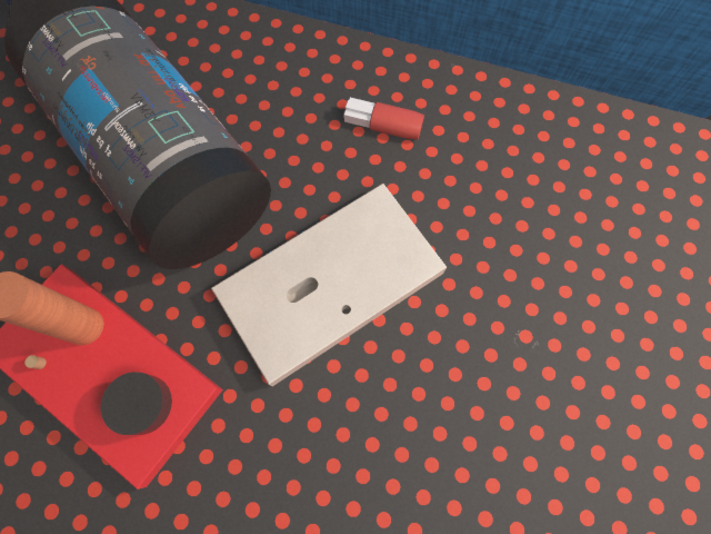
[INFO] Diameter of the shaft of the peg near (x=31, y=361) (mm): 6
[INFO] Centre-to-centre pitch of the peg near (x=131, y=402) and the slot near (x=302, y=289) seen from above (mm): 89
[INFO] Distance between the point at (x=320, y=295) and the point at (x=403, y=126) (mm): 103
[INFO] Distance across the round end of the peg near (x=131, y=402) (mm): 27
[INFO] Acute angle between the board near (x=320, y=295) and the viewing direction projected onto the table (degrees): 58
